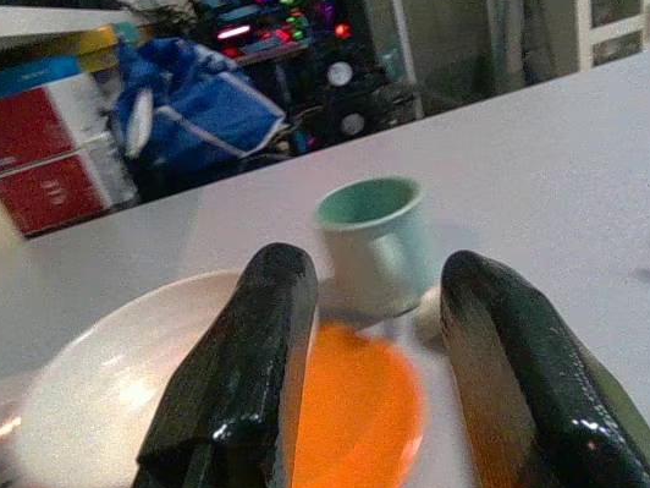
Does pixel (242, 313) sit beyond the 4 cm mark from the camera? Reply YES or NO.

YES

